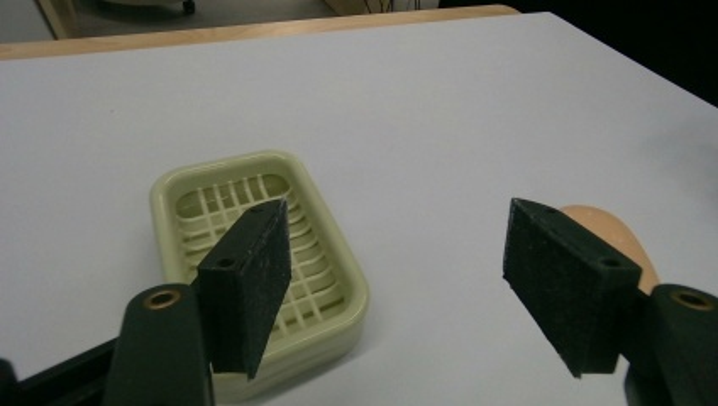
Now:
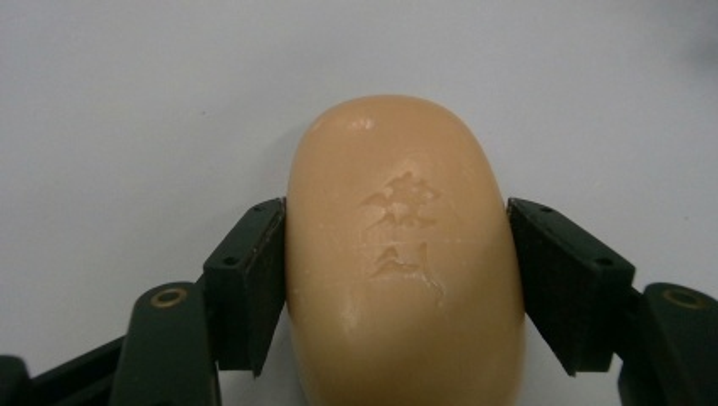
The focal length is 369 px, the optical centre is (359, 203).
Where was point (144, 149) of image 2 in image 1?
[464, 200]
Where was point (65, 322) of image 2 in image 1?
[444, 260]
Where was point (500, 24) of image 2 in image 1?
[622, 188]
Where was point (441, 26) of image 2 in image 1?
[593, 182]
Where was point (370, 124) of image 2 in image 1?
[584, 212]
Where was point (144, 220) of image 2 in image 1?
[470, 229]
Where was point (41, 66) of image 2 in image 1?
[410, 154]
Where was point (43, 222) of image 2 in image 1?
[425, 218]
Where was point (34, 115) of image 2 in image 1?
[412, 174]
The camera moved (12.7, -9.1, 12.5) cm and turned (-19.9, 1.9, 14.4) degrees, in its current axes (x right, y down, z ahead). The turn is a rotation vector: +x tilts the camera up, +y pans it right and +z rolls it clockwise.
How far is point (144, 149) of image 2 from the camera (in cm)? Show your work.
In image 1: (464, 200)
Lens distortion: small
With the camera's turn undone = (464, 200) rotated by (19.9, -1.9, -14.4) degrees = (437, 41)
Shift in x = 437 - 144 = 293 px
Pixels from centre = 437 - 359 = 78 px
Depth = (focal length * move right - pixels from centre * move ahead) / shift = (369 * 12.7 - 78 * 12.5) / 293 = (4686.3 - 975) / 293 = 3711.3 / 293 = 12.7 cm
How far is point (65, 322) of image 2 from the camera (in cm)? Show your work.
In image 1: (444, 260)
Lens distortion: small
With the camera's turn undone = (444, 260) rotated by (19.9, -1.9, -14.4) degrees = (428, 110)
Shift in x = 428 - 65 = 363 px
Pixels from centre = 428 - 359 = 69 px
Depth = (focal length * move right - pixels from centre * move ahead) / shift = (369 * 12.7 - 69 * 12.5) / 363 = (4686.3 - 862.5) / 363 = 3823.8 / 363 = 10.5 cm
